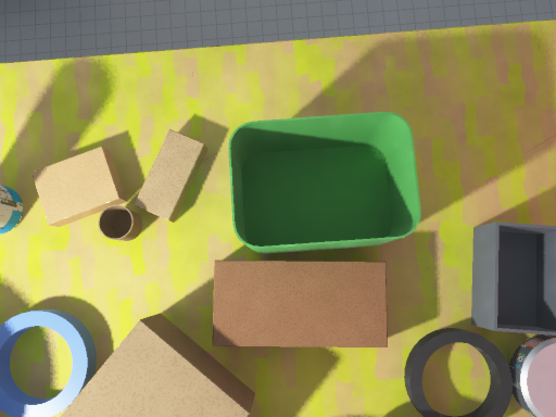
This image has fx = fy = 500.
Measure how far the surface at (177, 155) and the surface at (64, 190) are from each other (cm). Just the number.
12

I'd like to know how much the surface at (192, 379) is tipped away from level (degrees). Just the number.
0

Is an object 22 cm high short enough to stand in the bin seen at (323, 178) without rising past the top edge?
No

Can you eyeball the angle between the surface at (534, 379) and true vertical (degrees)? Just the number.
90

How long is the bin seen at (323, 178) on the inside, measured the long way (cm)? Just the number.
16

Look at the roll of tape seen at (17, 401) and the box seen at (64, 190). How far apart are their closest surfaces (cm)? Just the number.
9

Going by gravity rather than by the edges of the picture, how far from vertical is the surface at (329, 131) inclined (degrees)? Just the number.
0

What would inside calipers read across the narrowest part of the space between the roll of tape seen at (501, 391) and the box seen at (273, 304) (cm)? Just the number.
3

